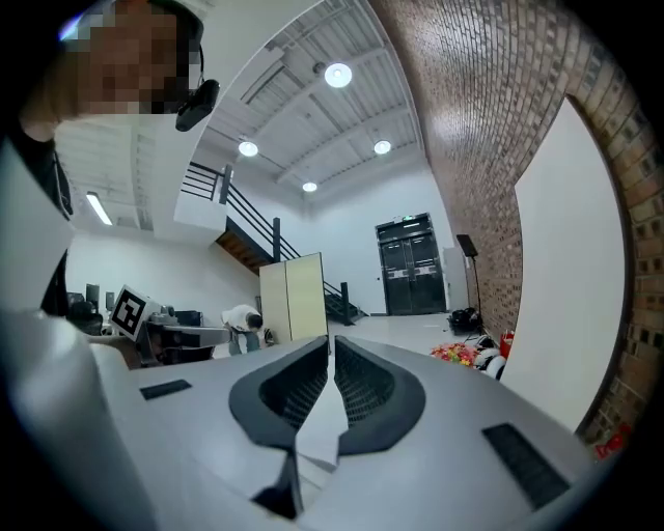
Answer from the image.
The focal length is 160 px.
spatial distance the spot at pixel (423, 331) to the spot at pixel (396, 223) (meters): 3.6
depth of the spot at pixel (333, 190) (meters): 6.6
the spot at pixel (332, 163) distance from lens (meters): 5.7
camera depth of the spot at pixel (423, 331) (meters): 3.0
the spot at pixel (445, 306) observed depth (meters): 4.1
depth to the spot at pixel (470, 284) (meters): 2.8
